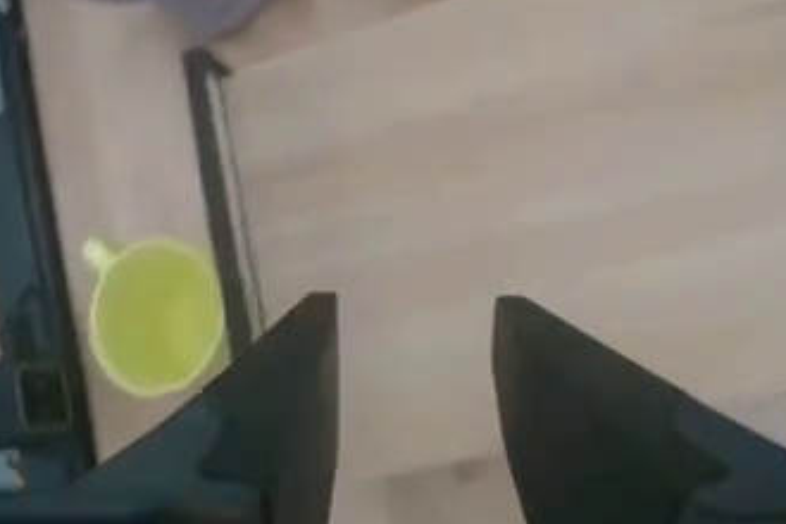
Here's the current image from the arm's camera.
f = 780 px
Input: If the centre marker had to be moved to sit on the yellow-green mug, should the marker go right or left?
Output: left
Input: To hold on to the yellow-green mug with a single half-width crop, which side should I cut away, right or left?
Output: right
